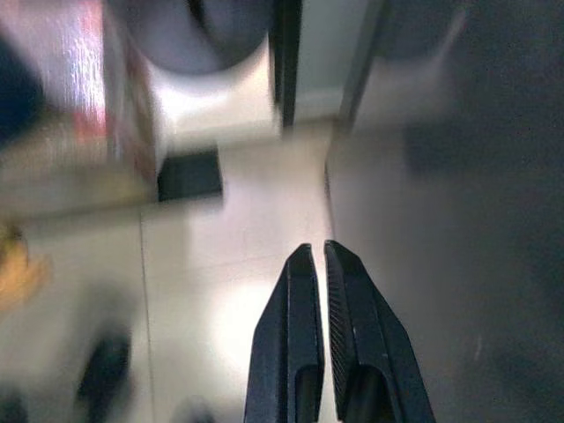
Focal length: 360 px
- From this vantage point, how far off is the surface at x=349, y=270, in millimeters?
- 90 millimeters
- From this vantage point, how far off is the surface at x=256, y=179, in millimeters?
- 770 millimeters
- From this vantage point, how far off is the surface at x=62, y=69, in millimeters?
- 562 millimeters
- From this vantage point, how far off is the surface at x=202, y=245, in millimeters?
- 729 millimeters
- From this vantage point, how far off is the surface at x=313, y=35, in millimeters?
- 551 millimeters
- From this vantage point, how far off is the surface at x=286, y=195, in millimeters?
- 757 millimeters
